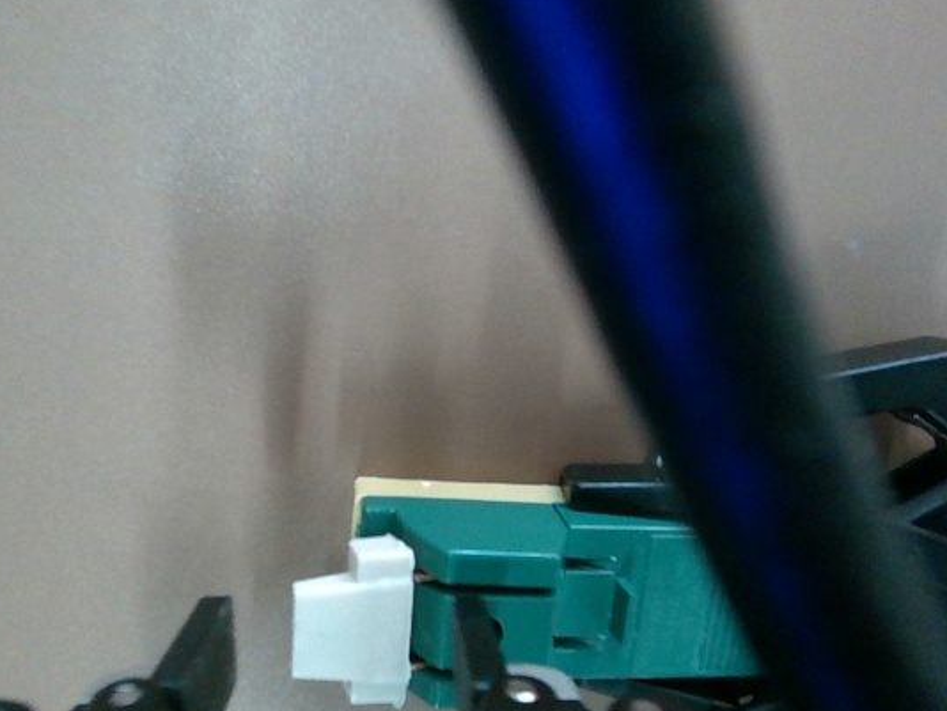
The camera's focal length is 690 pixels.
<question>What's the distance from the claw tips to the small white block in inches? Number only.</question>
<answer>0.4</answer>
